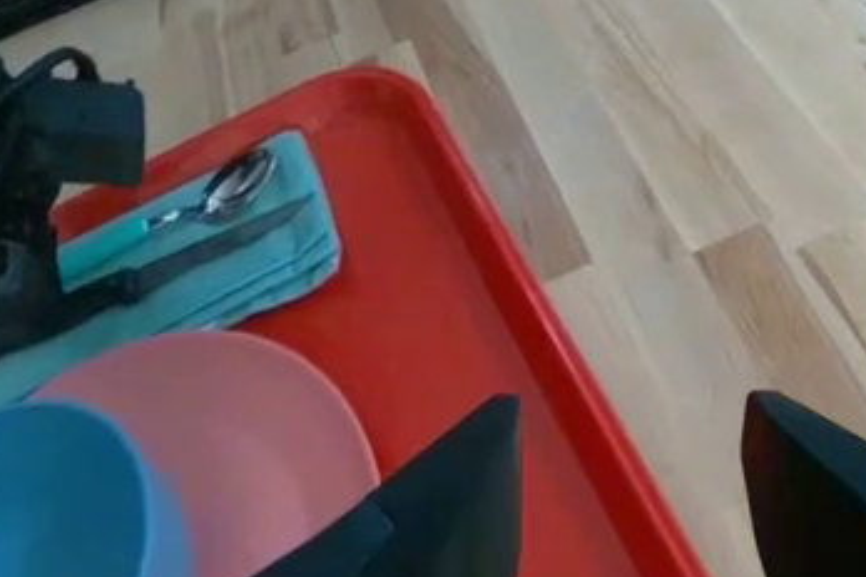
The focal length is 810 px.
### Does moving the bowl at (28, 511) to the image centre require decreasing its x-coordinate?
no

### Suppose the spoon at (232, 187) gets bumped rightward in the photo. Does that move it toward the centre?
yes

